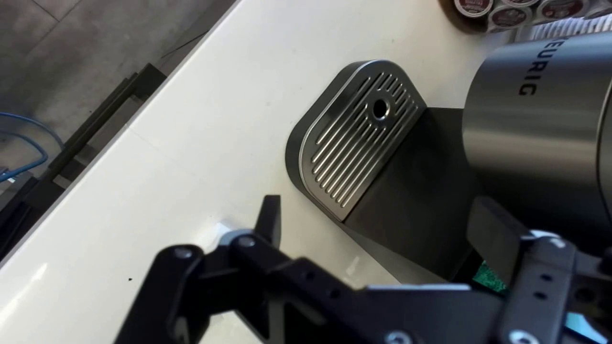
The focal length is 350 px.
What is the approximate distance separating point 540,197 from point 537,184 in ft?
0.056

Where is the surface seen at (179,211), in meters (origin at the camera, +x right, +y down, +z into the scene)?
(-0.143, 0.043, 0.390)

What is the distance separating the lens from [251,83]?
400mm

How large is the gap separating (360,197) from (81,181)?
31.4 centimetres

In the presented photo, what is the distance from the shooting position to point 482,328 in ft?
0.268

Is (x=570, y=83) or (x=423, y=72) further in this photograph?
(x=423, y=72)

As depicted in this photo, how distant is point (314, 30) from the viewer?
426 mm

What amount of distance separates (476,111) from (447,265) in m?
0.142

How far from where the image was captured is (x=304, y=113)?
44.1 centimetres

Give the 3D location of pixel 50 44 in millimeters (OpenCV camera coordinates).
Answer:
(-752, -378, 1025)

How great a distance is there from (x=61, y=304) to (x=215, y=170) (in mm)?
201

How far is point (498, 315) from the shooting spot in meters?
0.077

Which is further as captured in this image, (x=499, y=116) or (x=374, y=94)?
(x=374, y=94)

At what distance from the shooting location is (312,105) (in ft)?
1.448

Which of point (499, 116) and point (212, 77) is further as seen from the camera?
point (212, 77)

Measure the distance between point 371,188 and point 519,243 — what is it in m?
0.338

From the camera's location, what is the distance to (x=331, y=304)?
0.081 metres

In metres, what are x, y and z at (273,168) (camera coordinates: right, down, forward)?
(-0.043, -0.006, 0.436)

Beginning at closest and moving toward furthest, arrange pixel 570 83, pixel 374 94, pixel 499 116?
pixel 570 83 < pixel 499 116 < pixel 374 94

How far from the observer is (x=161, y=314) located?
3.27 inches

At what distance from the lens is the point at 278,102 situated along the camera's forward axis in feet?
1.383

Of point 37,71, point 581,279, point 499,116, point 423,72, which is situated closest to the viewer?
point 581,279

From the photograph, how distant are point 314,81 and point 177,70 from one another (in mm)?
163
